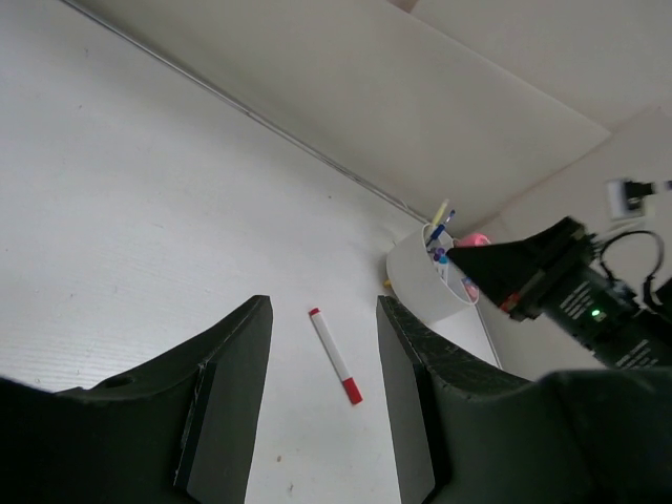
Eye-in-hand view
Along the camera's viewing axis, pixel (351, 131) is 74.9 cm out.
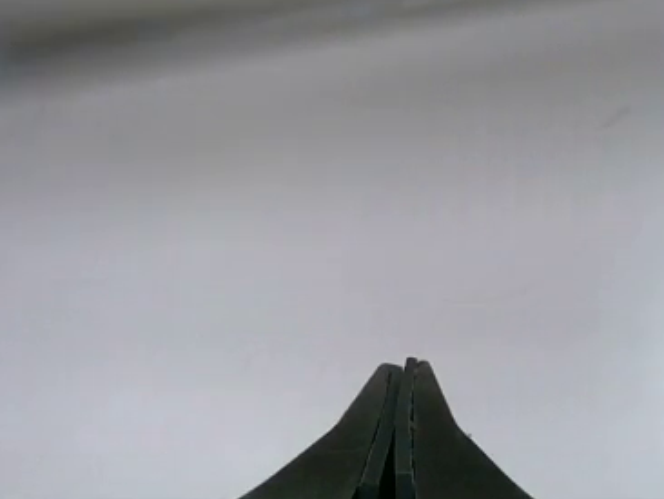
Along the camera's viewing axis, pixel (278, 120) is 51.8 cm out.
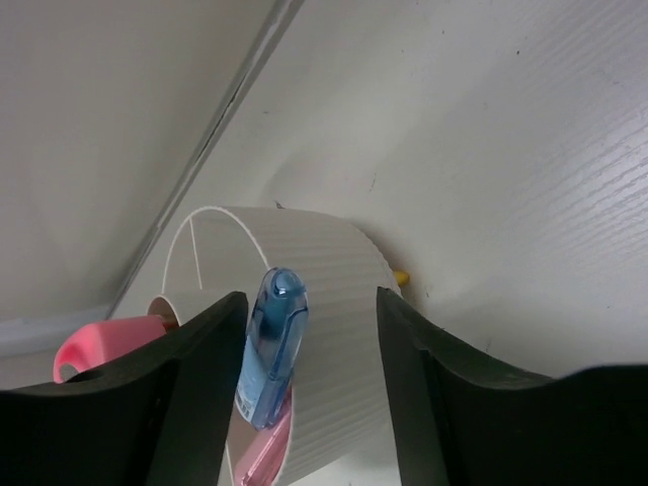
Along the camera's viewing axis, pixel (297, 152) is 30.7 cm out.
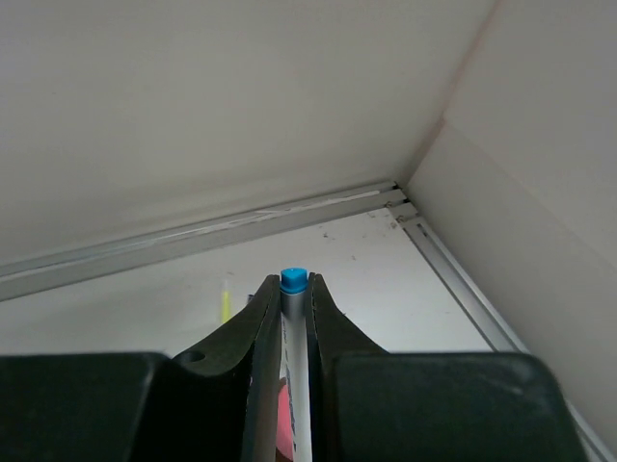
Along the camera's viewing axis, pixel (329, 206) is 53.4 cm out.
